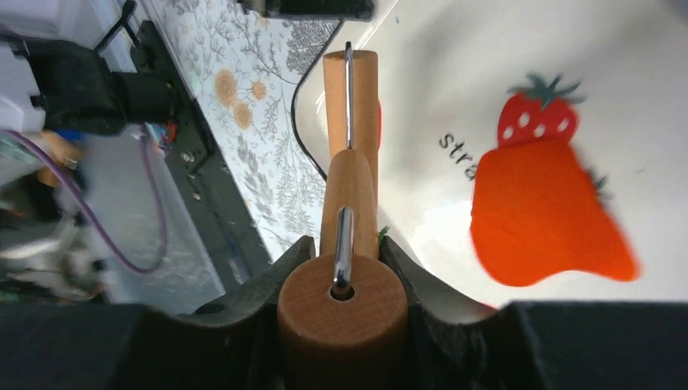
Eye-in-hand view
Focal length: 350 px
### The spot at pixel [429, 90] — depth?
Its depth is about 26.1 cm.

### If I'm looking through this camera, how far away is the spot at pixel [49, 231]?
I'd say 86.9 cm.

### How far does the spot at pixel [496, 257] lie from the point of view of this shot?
The camera is 25.8 cm from the spot at pixel [496, 257].

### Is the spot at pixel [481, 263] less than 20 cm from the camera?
nope

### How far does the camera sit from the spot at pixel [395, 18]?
26.5 cm, roughly.

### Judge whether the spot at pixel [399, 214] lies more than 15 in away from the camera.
nope

